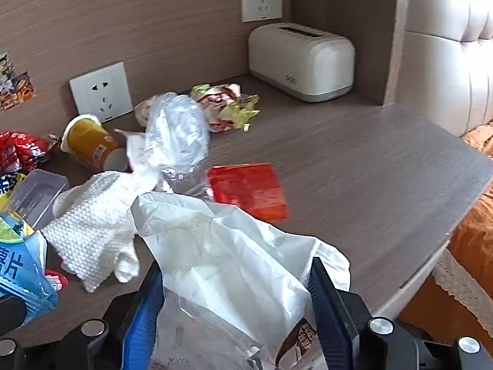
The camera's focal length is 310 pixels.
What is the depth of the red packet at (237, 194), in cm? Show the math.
Physical size ≈ 5.5 cm
Edges: (213, 196), (282, 191)
Apparent size = √((282 − 213)² + (196 − 191)²) = 69 px
Depth = focal length × physical size / apparent size = 310 × 5.5 / 69 = 24.7 cm
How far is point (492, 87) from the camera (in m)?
0.759
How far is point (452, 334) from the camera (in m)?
0.656
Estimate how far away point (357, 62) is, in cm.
44.7
